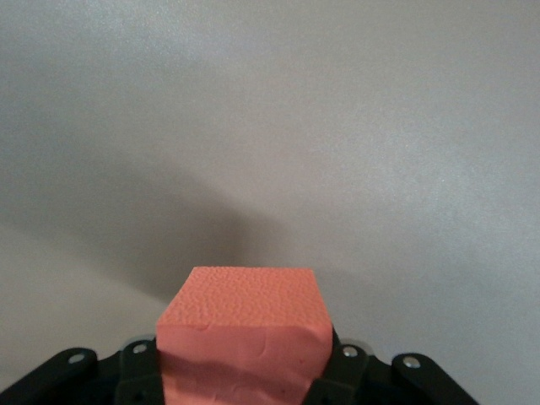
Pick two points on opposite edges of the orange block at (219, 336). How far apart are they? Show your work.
True span ~ 5.8 cm
Edges: (157, 336), (332, 336)
Span in pixels = 332 - 157 = 175 px
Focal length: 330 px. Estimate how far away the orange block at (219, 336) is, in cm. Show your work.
Distance = focal length * true span / span in pixels = 330 * 5.8 / 175 = 10.9 cm
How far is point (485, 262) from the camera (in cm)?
22.3
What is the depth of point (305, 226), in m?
0.22
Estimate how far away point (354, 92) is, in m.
0.20
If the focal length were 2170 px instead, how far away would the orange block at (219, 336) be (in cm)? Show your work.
Distance = focal length * true span / span in pixels = 2170 * 5.8 / 175 = 71.9 cm
